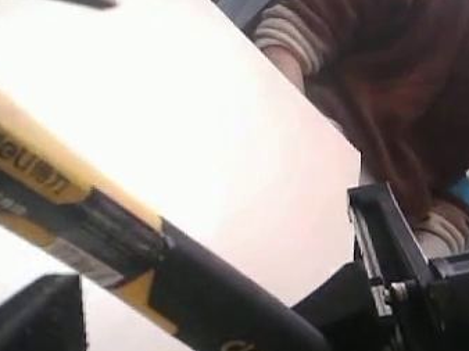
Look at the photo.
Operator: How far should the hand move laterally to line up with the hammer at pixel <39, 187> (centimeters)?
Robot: left 6.0
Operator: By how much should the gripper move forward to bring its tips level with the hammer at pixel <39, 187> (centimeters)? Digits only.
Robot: 3.9
